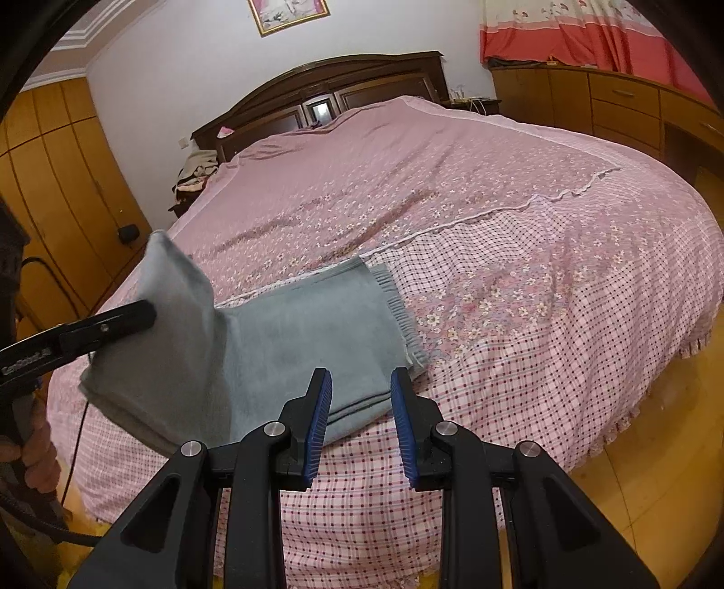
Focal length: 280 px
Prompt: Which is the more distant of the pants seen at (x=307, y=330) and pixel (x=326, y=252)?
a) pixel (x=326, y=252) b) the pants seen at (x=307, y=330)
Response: a

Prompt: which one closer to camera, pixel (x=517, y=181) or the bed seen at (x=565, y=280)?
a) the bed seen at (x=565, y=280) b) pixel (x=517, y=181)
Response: a

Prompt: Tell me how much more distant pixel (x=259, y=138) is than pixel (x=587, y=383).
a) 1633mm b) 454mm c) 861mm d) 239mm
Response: a

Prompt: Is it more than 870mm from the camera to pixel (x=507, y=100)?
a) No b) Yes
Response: b

